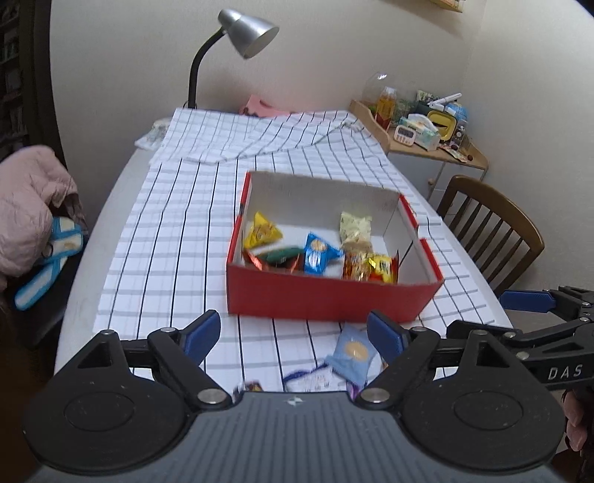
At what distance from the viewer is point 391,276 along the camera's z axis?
0.394 metres

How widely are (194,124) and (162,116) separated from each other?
28.2 centimetres

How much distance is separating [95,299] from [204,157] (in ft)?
1.468

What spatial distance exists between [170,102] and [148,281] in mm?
825

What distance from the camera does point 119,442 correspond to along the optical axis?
38 mm

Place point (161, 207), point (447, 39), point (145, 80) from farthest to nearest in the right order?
point (447, 39) → point (145, 80) → point (161, 207)

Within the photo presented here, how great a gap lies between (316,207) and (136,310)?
349 millimetres

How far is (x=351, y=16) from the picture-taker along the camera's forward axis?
2.562ft

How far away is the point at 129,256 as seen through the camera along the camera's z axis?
1.351ft

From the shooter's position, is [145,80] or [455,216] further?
[455,216]

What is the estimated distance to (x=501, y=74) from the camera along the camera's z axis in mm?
809

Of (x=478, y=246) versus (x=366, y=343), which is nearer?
(x=366, y=343)

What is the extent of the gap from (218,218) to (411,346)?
477 millimetres

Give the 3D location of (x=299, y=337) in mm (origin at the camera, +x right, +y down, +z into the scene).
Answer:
(7, 122, 367)

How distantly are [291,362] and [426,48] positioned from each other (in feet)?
4.327

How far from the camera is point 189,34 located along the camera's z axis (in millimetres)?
717

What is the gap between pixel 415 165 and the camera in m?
0.938

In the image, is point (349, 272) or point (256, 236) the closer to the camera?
point (349, 272)

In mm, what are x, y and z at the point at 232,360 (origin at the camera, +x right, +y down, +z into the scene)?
(-78, 142, 326)

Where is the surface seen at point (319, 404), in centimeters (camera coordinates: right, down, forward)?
(0.6, 3.7, 5.7)

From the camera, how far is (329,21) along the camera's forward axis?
0.790m

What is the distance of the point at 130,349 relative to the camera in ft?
0.271

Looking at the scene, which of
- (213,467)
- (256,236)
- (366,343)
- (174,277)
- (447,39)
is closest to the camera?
(213,467)
